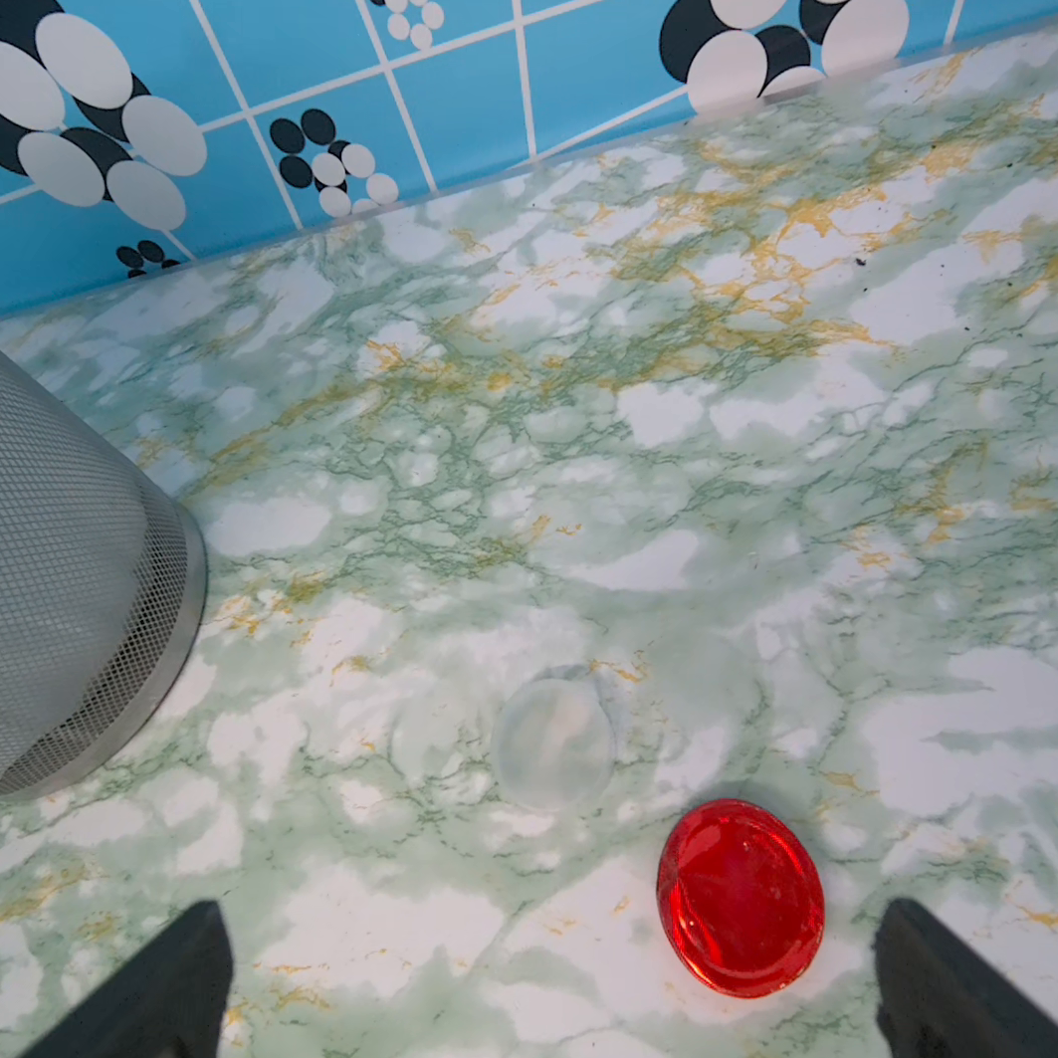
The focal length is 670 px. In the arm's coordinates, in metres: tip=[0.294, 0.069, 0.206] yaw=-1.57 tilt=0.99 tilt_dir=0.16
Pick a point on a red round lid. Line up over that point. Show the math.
Red round lid: at (740, 888)
Spot straight below the gripper: (651, 950)
Gap right in the image ≈ 0.036 m
Gap up in the image ≈ 0.020 m
Image right, in the arm's axes = (cos(yaw), sin(yaw)) = (cos(-1.57), sin(-1.57)) = (0.001, -1.000)
Image up, in the arm's axes = (-sin(yaw), cos(yaw)) = (1.000, 0.001)
Move = gap right × image right + gap up × image up = 0.036 × (0.001, -1.000) + 0.020 × (1.000, 0.001) = (0.020, -0.036) m
Target = tip + move = (0.294, 0.069) + (0.020, -0.036) = (0.314, 0.033) m
Length of the move = √(0.020² + (-0.036)²) = 0.041 m
Lined up already (within 0.02 m)? 0.041 ≥ 0.02, so no
